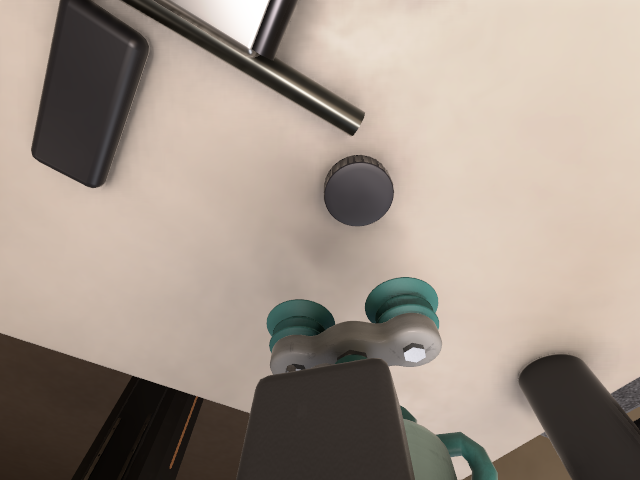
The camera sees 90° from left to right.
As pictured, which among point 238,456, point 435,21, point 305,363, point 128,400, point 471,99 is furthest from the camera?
point 238,456

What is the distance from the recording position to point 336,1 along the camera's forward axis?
0.636ft

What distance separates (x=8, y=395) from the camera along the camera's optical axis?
1.778 m

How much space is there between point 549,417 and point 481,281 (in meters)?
0.156

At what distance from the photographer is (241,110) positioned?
227 millimetres

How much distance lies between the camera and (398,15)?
0.197 meters

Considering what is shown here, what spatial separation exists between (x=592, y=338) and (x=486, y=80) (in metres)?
0.299

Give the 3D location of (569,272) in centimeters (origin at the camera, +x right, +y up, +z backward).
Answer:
(22.8, -3.0, -29.4)

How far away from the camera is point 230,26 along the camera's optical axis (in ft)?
0.507

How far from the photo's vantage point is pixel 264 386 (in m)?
0.073

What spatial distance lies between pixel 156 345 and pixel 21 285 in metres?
0.139

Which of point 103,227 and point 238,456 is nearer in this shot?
point 103,227

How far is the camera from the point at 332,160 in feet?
0.802

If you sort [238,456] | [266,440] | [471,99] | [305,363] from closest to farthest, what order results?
[266,440] < [305,363] < [471,99] < [238,456]

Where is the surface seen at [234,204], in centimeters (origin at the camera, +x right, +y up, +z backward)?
(-7.1, 2.9, -26.5)

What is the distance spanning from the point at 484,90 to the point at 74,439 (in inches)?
109.51

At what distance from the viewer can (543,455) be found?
1.576 meters

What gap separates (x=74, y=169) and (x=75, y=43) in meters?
0.084

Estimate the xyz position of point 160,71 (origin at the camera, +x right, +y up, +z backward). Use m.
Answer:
(-0.107, 0.113, -0.215)

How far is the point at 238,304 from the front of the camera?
0.322 m

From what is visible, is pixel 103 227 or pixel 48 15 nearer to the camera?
pixel 48 15

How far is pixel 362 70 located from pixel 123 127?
171 millimetres

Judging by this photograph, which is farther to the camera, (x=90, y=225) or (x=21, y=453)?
(x=21, y=453)
